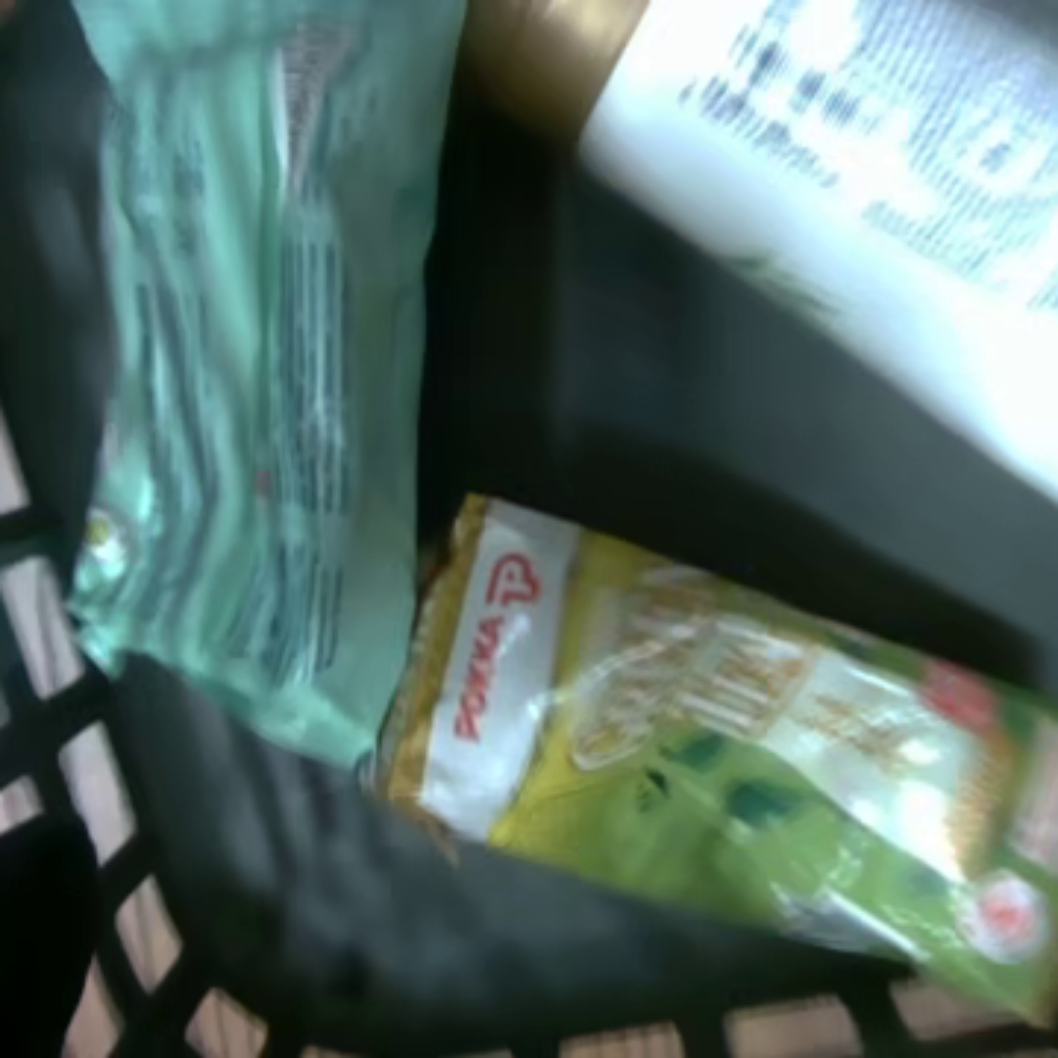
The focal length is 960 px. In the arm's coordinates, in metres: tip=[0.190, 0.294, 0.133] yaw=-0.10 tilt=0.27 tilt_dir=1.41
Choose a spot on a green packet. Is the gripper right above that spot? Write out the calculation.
Green packet: at (653, 730)
Going straight down, the gripper lands at: (570, 661)
Gap right in the picture: about 0.014 m
Gap up in the picture: about -0.013 m
Picture right, in the arm's axes = (cos(yaw), sin(yaw)) = (cos(-0.10), sin(-0.10)) = (0.995, -0.100)
Picture up, in the arm's axes = (-sin(yaw), cos(yaw)) = (0.100, 0.995)
Move = gap right * picture right + gap up * picture up = 0.014 * (0.995, -0.100) + (-0.013) * (0.100, 0.995) = (0.013, -0.014) m
Goal = tip + move = (0.190, 0.294) + (0.013, -0.014) = (0.203, 0.280) m
Length of the move = sqrt(0.013^2 + (-0.014)^2) = 0.019 m
Lined up (within 0.02 m)? 0.019 < 0.02, so yes
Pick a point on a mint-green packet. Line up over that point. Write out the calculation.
Mint-green packet: at (274, 92)
Going straight down, the gripper lands at: (570, 661)
Gap right in the picture: about -0.046 m
Gap up in the picture: about 0.090 m
Picture right, in the arm's axes = (cos(yaw), sin(yaw)) = (cos(-0.10), sin(-0.10)) = (0.995, -0.100)
Picture up, in the arm's axes = (-sin(yaw), cos(yaw)) = (0.100, 0.995)
Move = gap right * picture right + gap up * picture up = -0.046 * (0.995, -0.100) + 0.090 * (0.100, 0.995) = (-0.037, 0.094) m
Goal = tip + move = (0.190, 0.294) + (-0.037, 0.094) = (0.153, 0.388) m
Length of the move = sqrt((-0.037)^2 + 0.094^2) = 0.101 m
Lined up before the move (within 0.02 m)? 0.101 >= 0.02, so no
